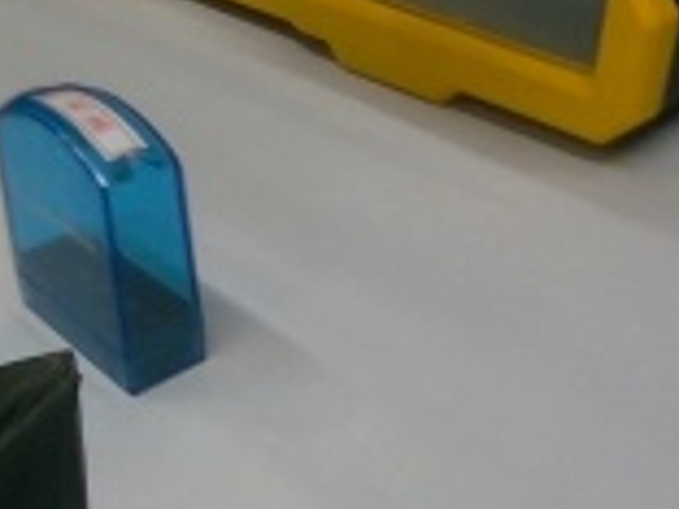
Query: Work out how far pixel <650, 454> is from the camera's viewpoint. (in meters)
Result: I'd say 0.200 meters.
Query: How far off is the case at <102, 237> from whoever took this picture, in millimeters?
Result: 197 millimeters, roughly.
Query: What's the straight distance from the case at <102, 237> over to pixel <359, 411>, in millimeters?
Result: They're about 67 millimeters apart.
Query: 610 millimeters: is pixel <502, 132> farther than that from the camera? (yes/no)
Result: No.
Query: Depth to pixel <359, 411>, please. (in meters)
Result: 0.211 meters.
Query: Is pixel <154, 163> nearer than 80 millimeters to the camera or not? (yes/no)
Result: No.
